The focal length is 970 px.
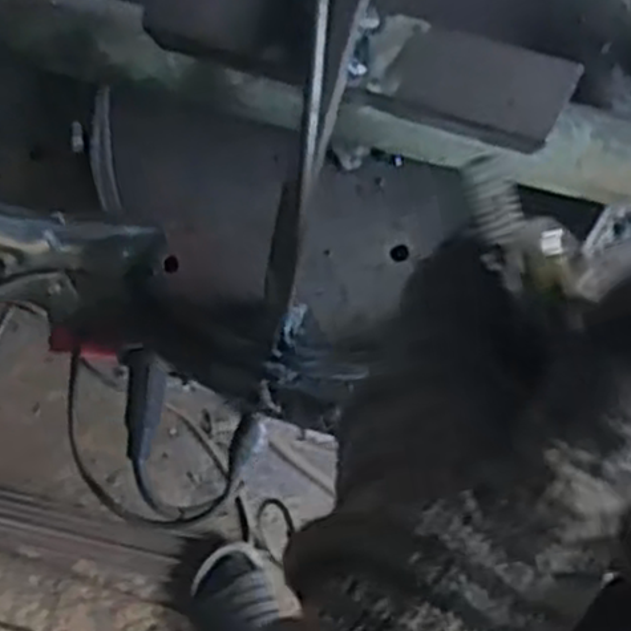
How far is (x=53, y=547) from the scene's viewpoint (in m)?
1.20

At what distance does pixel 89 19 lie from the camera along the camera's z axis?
0.40m

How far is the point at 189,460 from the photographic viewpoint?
1236 millimetres

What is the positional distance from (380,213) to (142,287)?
0.11m

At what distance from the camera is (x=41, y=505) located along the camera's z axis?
1202mm

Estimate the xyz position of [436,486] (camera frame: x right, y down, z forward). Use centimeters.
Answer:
(3.0, 4.4, 24.6)

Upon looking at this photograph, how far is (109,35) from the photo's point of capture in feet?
1.31

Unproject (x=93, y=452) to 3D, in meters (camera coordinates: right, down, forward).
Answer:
(-0.284, 0.175, 1.213)

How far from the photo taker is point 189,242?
0.42 m

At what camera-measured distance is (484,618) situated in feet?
0.78

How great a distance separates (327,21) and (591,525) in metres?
0.17

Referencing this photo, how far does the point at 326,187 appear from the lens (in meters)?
0.43

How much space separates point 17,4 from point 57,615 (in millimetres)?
961

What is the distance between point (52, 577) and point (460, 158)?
967 millimetres

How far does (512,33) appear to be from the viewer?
45.4 cm

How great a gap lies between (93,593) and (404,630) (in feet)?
3.44

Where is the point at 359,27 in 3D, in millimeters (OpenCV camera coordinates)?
(13, -92, 342)
